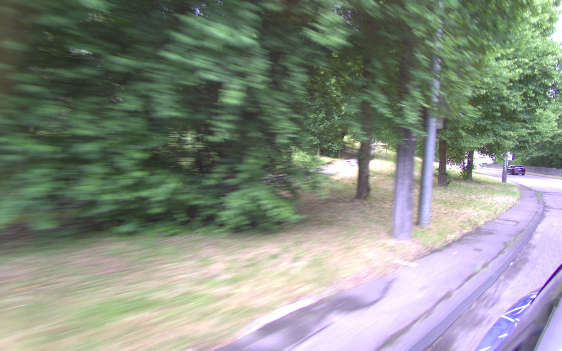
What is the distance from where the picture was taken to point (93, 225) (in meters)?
5.39

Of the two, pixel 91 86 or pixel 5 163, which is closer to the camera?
pixel 5 163

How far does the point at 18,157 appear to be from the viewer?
3.48m

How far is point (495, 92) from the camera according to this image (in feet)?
39.7

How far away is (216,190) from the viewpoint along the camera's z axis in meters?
5.39

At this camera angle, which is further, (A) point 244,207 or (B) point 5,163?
(A) point 244,207

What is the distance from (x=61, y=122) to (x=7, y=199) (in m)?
1.06

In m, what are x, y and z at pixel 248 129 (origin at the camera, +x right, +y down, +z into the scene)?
(-0.40, -0.59, 4.15)

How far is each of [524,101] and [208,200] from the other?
15.3 meters

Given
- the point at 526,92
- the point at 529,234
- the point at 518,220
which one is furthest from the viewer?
the point at 526,92

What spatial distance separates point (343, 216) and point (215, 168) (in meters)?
4.12

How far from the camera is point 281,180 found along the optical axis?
548 cm

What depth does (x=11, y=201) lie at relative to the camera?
12.2 feet

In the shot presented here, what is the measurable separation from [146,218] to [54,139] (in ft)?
5.81

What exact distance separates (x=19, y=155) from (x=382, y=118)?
16.9ft

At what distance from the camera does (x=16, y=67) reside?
4.06m

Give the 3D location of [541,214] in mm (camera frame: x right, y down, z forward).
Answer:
(9096, 1393, 10009)

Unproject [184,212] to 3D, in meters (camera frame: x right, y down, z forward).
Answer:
(-1.71, 0.72, 5.36)

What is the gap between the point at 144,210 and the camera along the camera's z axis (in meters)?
4.84

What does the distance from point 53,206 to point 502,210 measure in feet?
42.0

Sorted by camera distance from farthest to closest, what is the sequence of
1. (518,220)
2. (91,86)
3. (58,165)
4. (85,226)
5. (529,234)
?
(518,220) → (529,234) → (85,226) → (91,86) → (58,165)

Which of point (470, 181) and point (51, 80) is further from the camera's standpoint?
point (470, 181)

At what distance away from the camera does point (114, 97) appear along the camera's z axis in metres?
4.29
